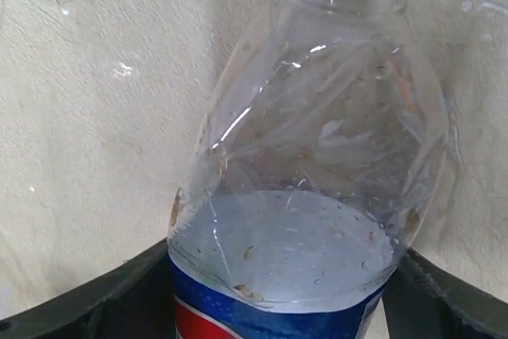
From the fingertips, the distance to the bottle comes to 0.059 metres.
